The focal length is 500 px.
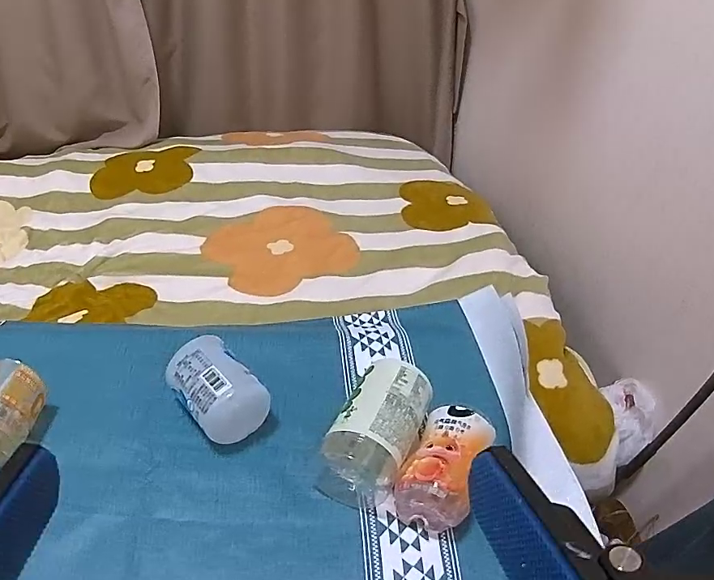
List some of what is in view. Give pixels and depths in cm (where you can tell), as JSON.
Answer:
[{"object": "clear white cup", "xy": [220, 390]}, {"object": "pink-orange cup", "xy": [437, 467], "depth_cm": 33.1}, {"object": "orange-yellow cup", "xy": [2, 408], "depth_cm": 31.9}, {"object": "green-label cup", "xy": [375, 431], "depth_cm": 34.7}]

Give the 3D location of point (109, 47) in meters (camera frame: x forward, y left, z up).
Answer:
(1.145, 0.658, 0.696)

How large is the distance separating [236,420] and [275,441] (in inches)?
1.88

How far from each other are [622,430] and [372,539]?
63.9cm

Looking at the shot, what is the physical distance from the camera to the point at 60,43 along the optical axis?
1.106 meters

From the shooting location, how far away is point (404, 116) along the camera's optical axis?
1.577 metres

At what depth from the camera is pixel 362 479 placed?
1.154 feet

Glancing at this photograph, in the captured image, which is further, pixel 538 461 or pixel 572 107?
pixel 572 107

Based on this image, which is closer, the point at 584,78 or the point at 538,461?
the point at 538,461

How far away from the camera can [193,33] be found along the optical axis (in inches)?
50.39

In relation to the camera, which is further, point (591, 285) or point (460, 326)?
point (591, 285)

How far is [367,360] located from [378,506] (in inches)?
6.23

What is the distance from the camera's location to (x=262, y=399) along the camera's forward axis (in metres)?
0.384

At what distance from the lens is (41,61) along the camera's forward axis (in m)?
1.135

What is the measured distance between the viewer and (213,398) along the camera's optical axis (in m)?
0.361

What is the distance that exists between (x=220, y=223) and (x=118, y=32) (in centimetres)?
64.6

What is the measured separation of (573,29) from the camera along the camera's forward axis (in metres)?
0.908

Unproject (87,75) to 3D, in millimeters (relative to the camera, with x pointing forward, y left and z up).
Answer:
(1193, 749, 641)
